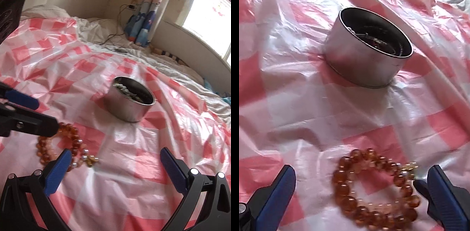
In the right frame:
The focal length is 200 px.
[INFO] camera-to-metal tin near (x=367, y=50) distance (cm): 19.0
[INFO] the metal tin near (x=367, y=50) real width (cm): 8.8
